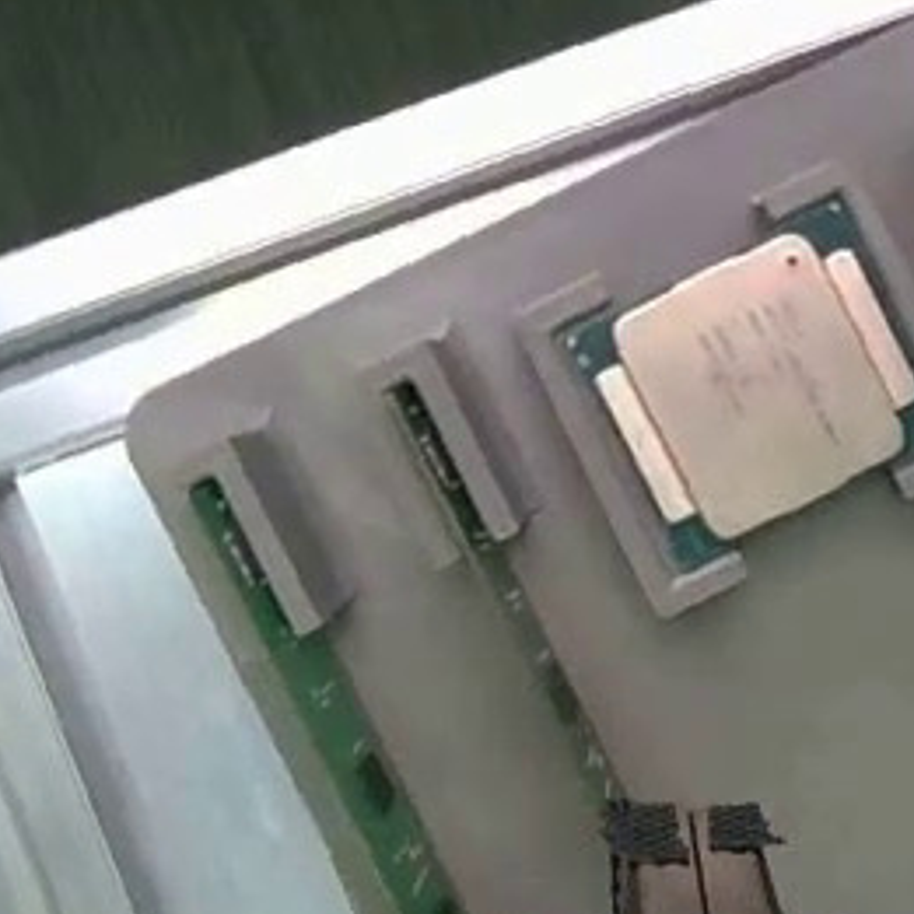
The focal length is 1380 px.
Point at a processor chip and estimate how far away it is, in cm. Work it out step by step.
Position in the image: (747, 362)
Opposite edges: (705, 275), (820, 495)
Size in the image = √((820 − 705)² + (495 − 275)²) = 248 px
Physical size ≈ 4.2 cm
Depth = focal length × physical size / size in the image = 1380 × 4.2 / 248 = 23.4 cm
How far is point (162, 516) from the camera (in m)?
0.248
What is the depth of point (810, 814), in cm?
25.1
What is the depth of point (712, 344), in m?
0.235
